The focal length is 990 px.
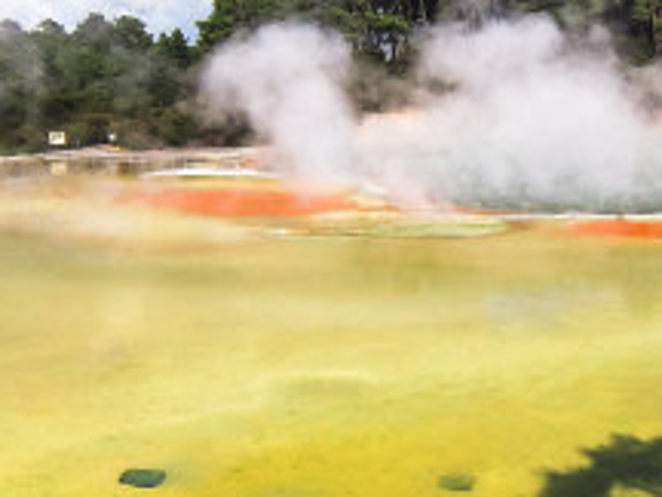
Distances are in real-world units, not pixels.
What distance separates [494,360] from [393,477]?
365 cm

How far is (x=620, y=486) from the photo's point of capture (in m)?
8.16

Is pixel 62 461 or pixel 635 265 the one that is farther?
pixel 635 265

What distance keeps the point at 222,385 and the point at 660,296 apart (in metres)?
7.50

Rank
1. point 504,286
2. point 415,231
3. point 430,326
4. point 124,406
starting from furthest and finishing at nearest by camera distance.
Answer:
1. point 415,231
2. point 504,286
3. point 430,326
4. point 124,406

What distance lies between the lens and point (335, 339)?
1305cm

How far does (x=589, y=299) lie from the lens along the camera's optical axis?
1511 cm

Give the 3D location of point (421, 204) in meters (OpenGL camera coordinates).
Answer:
(2.45, 1.22, -26.27)

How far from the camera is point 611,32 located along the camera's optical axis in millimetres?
50294

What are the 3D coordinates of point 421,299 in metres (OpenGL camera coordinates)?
(1.43, -0.76, -15.37)

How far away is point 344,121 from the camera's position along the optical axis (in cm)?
3766

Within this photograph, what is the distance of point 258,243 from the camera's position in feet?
68.5

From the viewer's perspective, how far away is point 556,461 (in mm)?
8725

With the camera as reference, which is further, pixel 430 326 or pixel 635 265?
pixel 635 265

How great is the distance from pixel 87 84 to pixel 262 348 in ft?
157

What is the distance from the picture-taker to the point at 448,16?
50.1m

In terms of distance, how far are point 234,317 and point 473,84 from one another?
2788 cm

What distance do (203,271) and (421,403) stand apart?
27.0 ft

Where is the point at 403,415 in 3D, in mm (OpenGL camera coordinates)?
(740, -1652, -10033)

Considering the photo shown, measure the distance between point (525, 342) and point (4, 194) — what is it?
22725 mm

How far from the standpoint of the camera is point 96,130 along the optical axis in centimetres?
5214

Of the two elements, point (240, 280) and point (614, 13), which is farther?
point (614, 13)

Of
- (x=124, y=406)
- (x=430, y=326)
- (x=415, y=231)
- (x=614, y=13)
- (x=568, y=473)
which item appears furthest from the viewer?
(x=614, y=13)
